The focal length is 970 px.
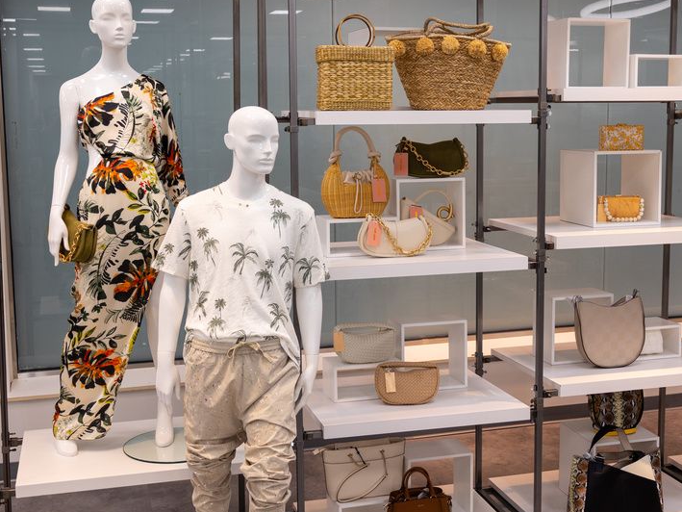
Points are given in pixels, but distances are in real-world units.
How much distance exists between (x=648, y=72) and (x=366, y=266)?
273 centimetres

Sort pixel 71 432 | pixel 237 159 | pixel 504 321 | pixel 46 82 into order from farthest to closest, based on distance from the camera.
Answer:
pixel 504 321 > pixel 46 82 > pixel 71 432 > pixel 237 159

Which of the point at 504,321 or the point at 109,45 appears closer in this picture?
the point at 109,45

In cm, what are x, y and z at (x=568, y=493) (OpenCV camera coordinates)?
(90, 94, 381)

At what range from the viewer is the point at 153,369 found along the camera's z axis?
4.67 m

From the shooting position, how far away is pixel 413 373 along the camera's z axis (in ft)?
11.6

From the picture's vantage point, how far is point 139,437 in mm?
3661

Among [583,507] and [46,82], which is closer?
[583,507]

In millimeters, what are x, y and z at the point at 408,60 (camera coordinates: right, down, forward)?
(237, -690, 3421)

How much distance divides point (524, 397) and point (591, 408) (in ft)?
4.19

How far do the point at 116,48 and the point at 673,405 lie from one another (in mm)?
3755

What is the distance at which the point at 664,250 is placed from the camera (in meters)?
4.42

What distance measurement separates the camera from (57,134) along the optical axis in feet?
14.7

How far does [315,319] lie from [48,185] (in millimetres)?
1993

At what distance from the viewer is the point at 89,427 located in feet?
11.5

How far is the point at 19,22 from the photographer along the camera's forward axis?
439 cm

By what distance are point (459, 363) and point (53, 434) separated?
5.19ft

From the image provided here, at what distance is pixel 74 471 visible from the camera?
11.0 feet

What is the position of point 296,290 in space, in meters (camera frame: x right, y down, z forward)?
(-0.14, 0.11, 3.12)

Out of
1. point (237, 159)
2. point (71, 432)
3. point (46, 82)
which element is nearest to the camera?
point (237, 159)

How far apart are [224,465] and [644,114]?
11.2 ft

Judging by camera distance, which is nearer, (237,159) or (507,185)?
(237,159)

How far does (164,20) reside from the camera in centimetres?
454
